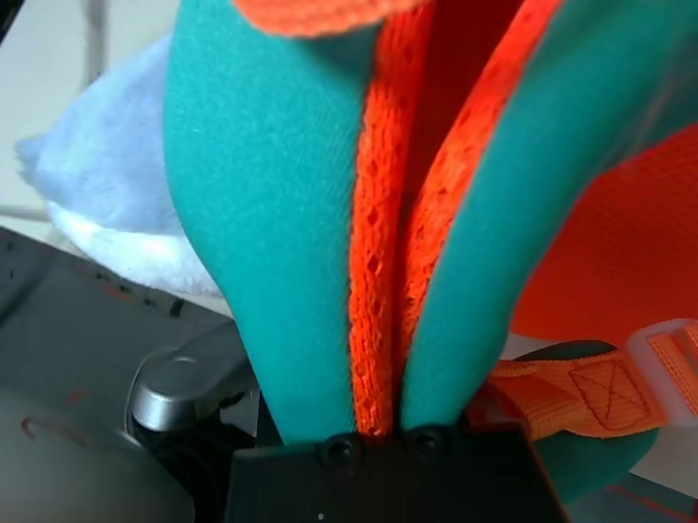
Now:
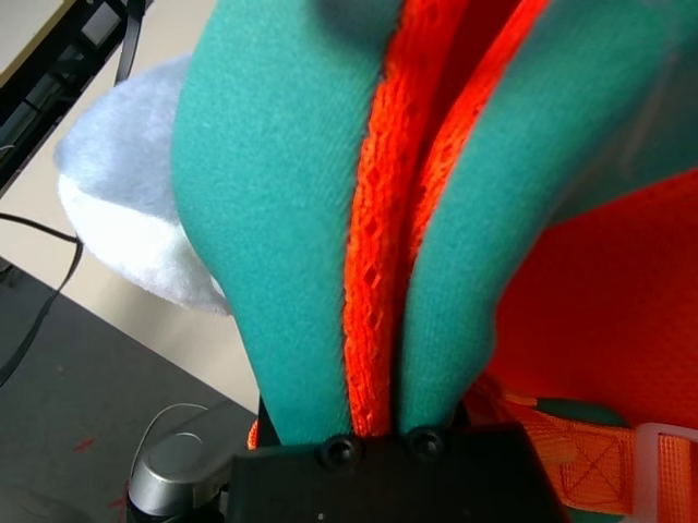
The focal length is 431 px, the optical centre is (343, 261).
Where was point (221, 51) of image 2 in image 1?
moved
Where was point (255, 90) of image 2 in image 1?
moved
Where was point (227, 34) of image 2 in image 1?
moved
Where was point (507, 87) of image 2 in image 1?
moved
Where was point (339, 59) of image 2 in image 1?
moved
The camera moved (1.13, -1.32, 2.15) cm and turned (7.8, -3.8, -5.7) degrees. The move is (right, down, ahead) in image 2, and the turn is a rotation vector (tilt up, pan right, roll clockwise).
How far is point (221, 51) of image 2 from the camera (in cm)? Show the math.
Same point in image 1: it moved, so can't triangulate
Depth: about 6.0 cm
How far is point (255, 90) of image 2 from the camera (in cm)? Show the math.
Same point in image 1: it moved, so can't triangulate
Depth: about 6.1 cm
